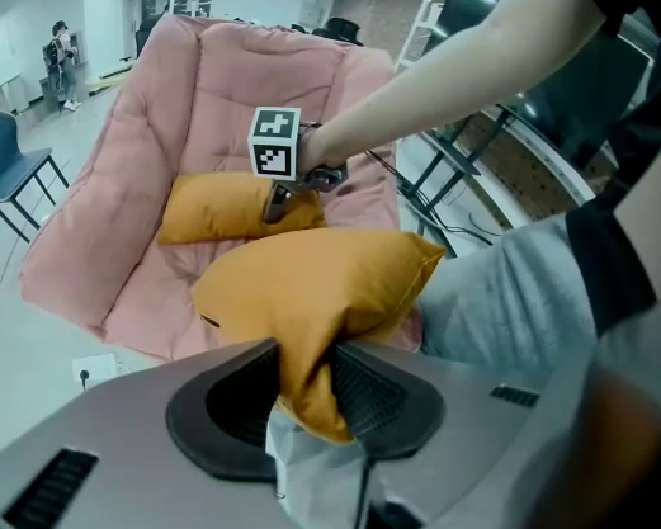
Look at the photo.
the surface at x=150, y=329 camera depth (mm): 247
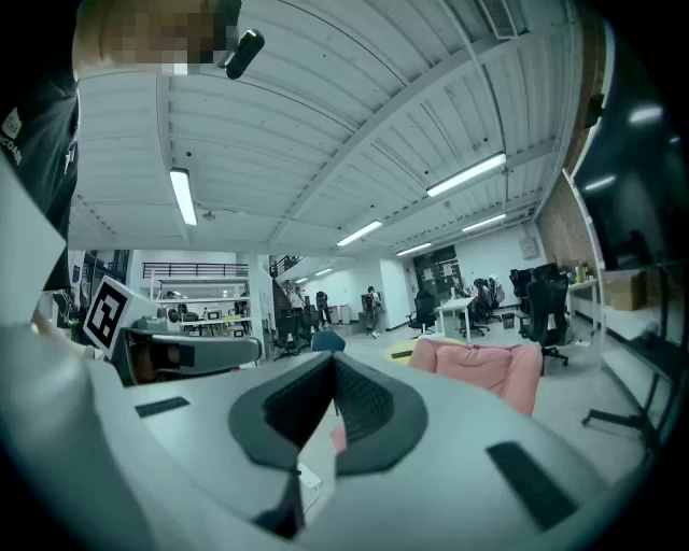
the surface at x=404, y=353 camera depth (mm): 1031
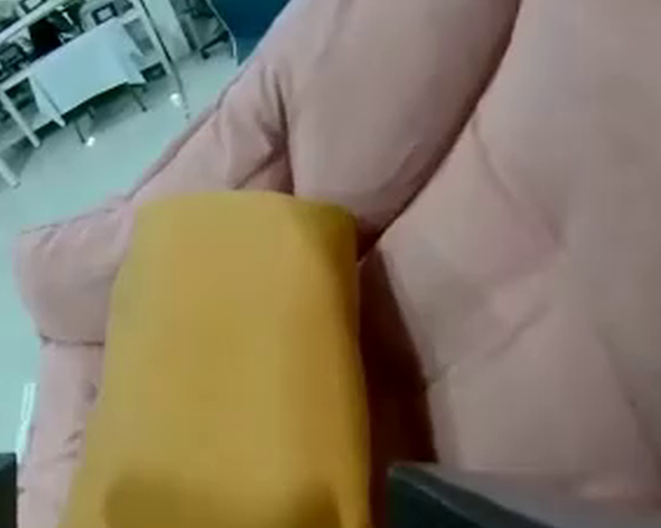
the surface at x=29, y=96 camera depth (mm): 2317
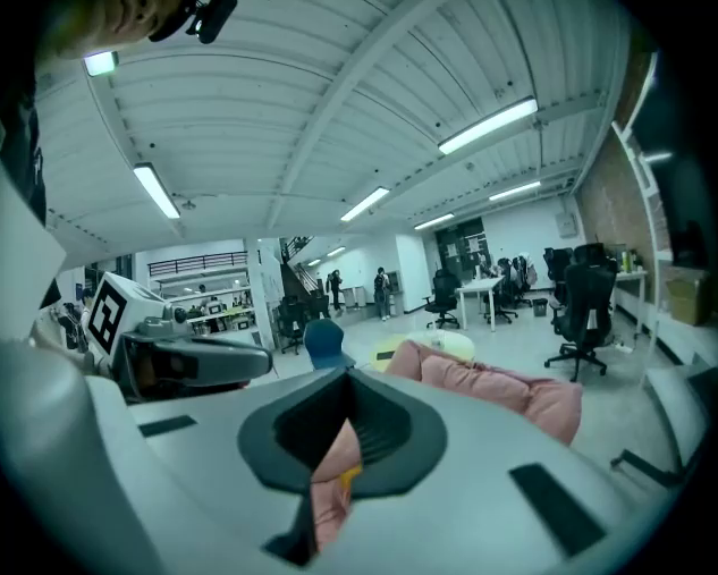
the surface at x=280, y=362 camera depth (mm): 2646
